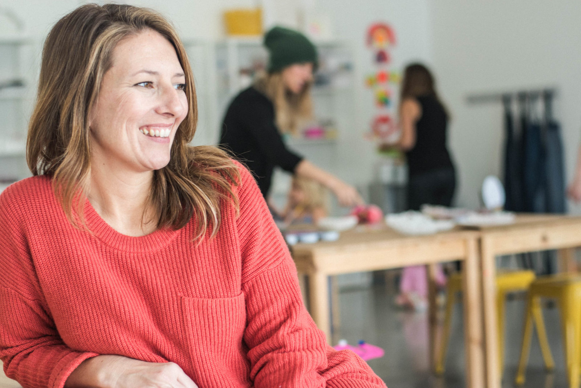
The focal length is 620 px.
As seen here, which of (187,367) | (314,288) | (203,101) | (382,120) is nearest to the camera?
(187,367)

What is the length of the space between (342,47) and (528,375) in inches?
129

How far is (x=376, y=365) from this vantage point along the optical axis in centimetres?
307

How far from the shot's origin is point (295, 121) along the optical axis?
2.78 metres

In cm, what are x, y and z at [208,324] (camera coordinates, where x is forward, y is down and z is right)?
(101, 21, -13)

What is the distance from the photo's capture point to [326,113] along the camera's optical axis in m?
5.50

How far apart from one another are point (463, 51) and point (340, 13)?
1144mm

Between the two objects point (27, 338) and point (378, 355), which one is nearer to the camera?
point (27, 338)

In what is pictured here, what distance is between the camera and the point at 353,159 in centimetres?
561

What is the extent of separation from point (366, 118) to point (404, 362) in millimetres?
3065

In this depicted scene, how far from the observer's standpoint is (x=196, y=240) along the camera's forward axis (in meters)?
1.04

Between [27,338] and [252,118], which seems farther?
[252,118]

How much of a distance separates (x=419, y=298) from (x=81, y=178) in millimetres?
3537

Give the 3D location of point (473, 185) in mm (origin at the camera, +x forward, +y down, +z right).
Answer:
(5430, -73, 1592)

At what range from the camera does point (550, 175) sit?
4.40 meters

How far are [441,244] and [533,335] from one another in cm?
159

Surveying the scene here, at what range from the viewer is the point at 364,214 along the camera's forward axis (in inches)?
105

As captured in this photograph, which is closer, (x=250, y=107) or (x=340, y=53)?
(x=250, y=107)

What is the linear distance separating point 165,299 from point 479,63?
4867mm

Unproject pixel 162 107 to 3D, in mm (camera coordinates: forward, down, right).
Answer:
(1044, -145, -214)

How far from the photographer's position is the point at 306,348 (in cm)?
101

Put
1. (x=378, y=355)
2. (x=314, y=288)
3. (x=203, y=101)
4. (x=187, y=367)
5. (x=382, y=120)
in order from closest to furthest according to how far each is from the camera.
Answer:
1. (x=187, y=367)
2. (x=378, y=355)
3. (x=314, y=288)
4. (x=203, y=101)
5. (x=382, y=120)

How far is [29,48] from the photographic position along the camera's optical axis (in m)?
4.36
